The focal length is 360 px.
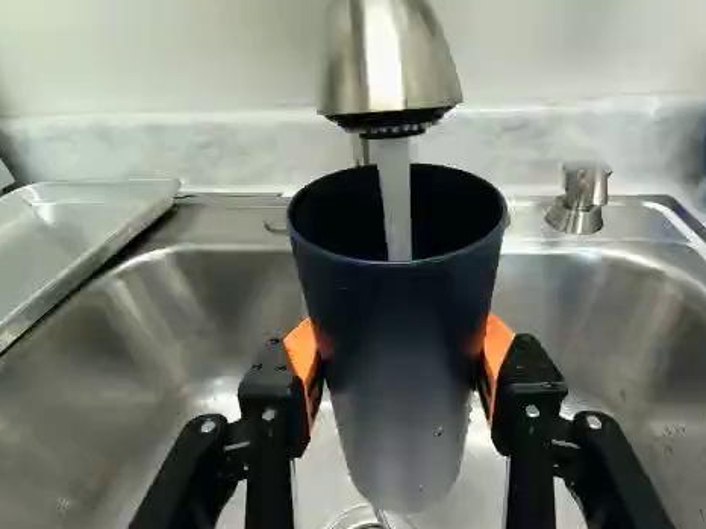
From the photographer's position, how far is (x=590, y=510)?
0.105 metres

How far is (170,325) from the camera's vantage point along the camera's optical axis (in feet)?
1.405

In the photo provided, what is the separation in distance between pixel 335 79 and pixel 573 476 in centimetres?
15.2

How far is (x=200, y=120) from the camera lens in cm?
45.3

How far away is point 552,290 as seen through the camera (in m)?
0.332

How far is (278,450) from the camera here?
0.381 ft

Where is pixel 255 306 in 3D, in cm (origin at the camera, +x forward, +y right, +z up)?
(41.9, -10.6, -4.7)

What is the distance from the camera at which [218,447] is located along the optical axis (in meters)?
0.123

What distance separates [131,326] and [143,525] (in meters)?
0.347

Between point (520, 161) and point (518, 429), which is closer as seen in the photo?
point (518, 429)

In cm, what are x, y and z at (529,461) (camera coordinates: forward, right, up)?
(10.3, 5.2, -5.9)

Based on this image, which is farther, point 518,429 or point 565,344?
point 565,344

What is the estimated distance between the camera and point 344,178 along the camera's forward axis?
0.458 feet

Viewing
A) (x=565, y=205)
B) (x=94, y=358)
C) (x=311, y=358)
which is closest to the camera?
(x=311, y=358)

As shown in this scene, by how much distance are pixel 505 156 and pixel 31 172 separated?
0.625 m

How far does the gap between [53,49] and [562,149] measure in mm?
606

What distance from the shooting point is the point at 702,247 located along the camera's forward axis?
0.284 metres

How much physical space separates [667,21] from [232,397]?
622 millimetres

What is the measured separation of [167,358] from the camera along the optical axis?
1.452 ft

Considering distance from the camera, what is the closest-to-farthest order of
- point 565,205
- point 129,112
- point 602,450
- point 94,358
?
1. point 602,450
2. point 565,205
3. point 94,358
4. point 129,112

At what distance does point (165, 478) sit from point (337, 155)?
1.251ft

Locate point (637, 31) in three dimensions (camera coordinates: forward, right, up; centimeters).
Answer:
(32.4, 28.5, 23.5)
